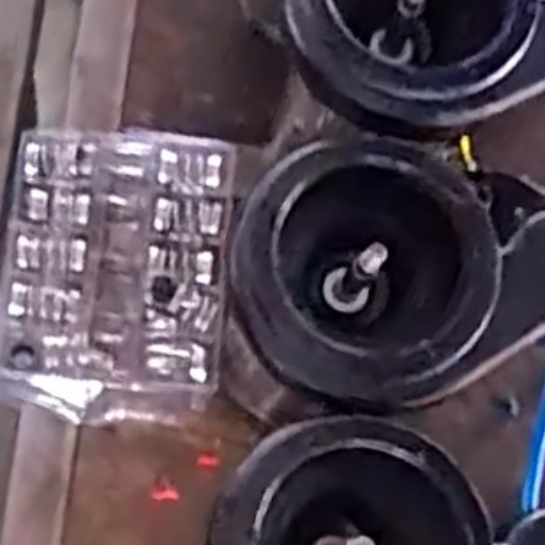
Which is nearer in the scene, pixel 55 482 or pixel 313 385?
pixel 313 385

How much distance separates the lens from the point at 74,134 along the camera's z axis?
63.4 cm

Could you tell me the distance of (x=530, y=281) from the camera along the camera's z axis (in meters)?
0.47

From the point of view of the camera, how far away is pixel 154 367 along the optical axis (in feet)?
1.94

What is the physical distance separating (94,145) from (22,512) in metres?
0.22

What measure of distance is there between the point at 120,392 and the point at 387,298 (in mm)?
167

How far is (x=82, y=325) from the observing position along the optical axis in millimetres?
601

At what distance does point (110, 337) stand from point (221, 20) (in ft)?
0.81

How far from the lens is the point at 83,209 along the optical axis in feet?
2.05

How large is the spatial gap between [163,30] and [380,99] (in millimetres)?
276

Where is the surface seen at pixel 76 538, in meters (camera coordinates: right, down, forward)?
(-0.112, 0.152, 0.581)

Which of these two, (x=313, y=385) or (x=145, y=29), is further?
(x=145, y=29)

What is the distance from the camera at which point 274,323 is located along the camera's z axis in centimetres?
46.1

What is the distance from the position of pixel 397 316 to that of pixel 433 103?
3.81 inches

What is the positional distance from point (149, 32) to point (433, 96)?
0.30 m

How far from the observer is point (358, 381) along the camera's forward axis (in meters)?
0.45

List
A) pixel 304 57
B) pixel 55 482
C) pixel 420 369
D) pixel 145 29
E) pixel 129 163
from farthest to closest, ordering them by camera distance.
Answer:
pixel 145 29 → pixel 129 163 → pixel 55 482 → pixel 304 57 → pixel 420 369

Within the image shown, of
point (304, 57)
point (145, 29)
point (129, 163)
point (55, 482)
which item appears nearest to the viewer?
point (304, 57)

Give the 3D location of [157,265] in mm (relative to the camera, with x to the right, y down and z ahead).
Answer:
(-67, -4, 612)

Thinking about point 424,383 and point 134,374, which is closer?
point 424,383

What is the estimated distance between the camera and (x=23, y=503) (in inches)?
22.31

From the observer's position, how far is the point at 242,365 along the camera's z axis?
593mm

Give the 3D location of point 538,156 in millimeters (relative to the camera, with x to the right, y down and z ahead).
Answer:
(165, -71, 694)
